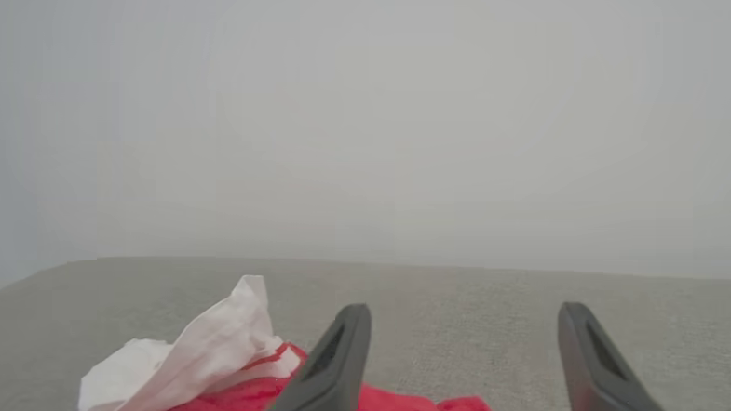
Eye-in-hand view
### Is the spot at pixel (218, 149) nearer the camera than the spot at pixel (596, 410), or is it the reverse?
Out of the spot at pixel (218, 149) and the spot at pixel (596, 410), closest to the camera is the spot at pixel (596, 410).

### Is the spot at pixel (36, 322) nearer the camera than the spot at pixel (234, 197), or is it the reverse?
Out of the spot at pixel (36, 322) and the spot at pixel (234, 197), closest to the camera is the spot at pixel (36, 322).

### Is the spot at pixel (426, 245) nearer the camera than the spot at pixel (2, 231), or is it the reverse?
Out of the spot at pixel (426, 245) and the spot at pixel (2, 231), closest to the camera is the spot at pixel (426, 245).

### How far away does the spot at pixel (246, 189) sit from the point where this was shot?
The estimated depth of the spot at pixel (246, 189) from the camera is 71.8 cm.

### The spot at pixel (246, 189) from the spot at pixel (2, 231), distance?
Straight-line distance, the spot at pixel (246, 189) to the spot at pixel (2, 231): 52.7 cm.

